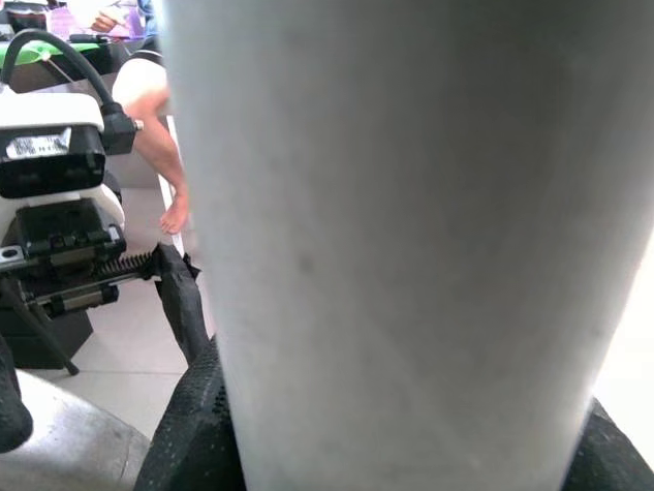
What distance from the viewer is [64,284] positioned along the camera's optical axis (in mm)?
203

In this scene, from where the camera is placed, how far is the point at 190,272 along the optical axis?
8.56 inches

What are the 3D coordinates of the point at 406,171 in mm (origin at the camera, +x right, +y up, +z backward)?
(8, 8, -44)

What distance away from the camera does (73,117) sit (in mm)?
183

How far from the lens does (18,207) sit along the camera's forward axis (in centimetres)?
18.5

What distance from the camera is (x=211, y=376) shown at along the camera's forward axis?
6.8 cm

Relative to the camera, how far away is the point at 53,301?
0.201 m

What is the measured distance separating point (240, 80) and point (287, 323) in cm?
2.9

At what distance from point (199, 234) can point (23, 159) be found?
155 mm

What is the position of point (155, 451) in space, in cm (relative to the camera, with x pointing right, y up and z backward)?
(-2.5, -3.0, -6.1)

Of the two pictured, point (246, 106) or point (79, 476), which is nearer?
point (246, 106)

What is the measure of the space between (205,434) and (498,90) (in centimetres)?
5.9

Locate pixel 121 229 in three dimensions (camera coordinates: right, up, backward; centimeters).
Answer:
(-10.2, 0.8, -20.8)

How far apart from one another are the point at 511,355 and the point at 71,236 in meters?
0.197

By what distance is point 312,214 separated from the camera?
4.7 cm

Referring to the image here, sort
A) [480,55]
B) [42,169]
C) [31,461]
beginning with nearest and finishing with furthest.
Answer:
1. [480,55]
2. [42,169]
3. [31,461]

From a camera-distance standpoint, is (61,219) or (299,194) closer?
(299,194)

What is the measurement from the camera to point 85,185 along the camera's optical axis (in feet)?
0.633

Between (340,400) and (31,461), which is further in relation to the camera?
(31,461)

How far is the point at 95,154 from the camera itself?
7.21 inches

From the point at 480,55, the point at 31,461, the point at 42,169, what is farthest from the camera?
the point at 31,461

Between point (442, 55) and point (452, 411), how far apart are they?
1.69 inches

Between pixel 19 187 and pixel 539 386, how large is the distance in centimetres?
20.5
